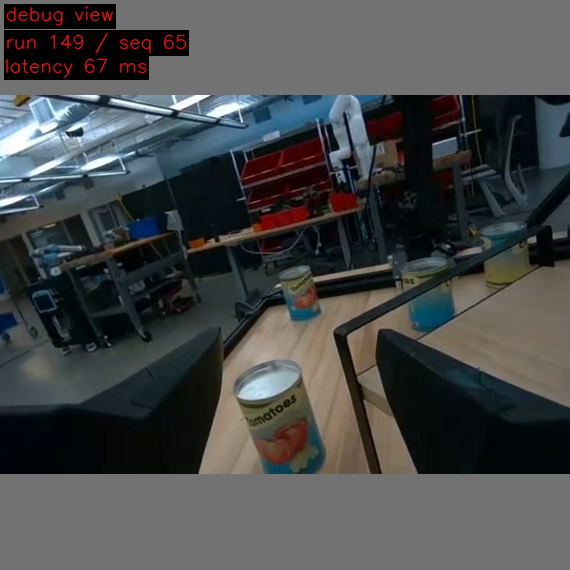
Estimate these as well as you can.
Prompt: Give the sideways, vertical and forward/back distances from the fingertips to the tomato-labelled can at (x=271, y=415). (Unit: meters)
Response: 0.015 m left, 0.154 m down and 0.149 m forward.

